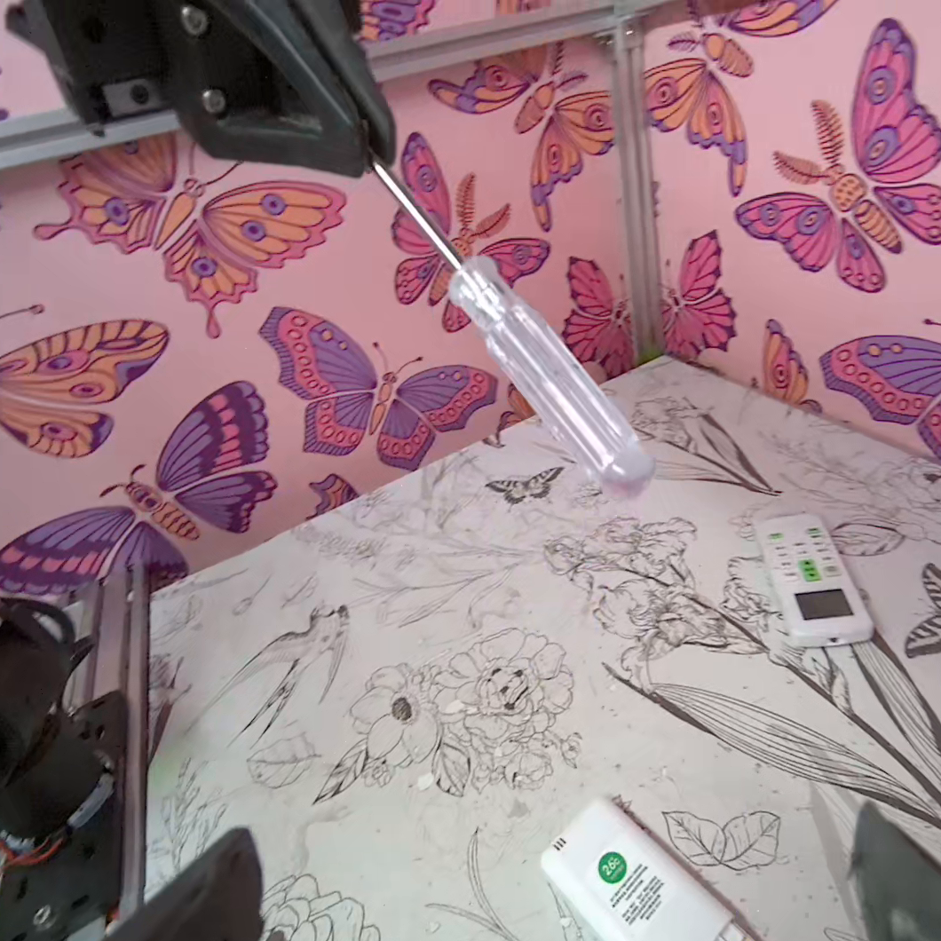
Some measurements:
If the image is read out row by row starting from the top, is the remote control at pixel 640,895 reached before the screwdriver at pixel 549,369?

no

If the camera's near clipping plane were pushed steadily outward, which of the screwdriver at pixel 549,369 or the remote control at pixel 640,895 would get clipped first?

the screwdriver

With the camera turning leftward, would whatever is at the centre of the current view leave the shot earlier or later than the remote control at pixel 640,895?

later

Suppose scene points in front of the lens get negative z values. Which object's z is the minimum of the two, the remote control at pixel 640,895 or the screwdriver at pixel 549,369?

the remote control

